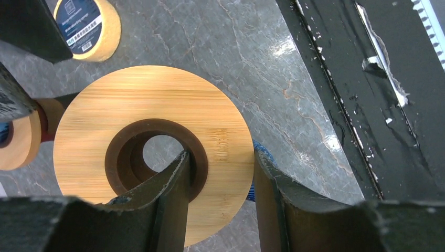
Prompt: How far is the dripper seen at 225,162 from where the picture was taken? Answer in a sentence.
Response: The camera is separated from the dripper seen at 225,162 by 13.9 centimeters.

Prompt: How far is the surface at 108,111 from where the picture was taken? Answer in a sentence.
Response: The camera is separated from the surface at 108,111 by 12.7 centimeters.

Prompt: How far is the tape roll seen at 86,27 from where the picture was taken? Answer in a sentence.
Response: The camera is separated from the tape roll seen at 86,27 by 35.2 centimeters.

Prompt: How far is the surface at 393,54 from where the picture was taken? Answer in a sentence.
Response: The camera is separated from the surface at 393,54 by 27.5 centimeters.

Prompt: How far is the surface at 341,34 from where the picture was taken? Answer in a sentence.
Response: The camera is separated from the surface at 341,34 by 29.0 centimeters.

Prompt: How far is the surface at 425,28 from where the picture was taken? Answer in a sentence.
Response: The camera is separated from the surface at 425,28 by 26.4 centimeters.

Prompt: Okay, the surface at 119,118 versus the surface at 200,35: which one's closer to the camera? Answer in a sentence.
Response: For the surface at 119,118 versus the surface at 200,35, closer to the camera is the surface at 119,118.

Prompt: Tell me the distance between the dripper seen at 225,162 and the surface at 341,34. Answer in a sentence.
Response: The distance of the dripper seen at 225,162 from the surface at 341,34 is about 25.5 centimeters.

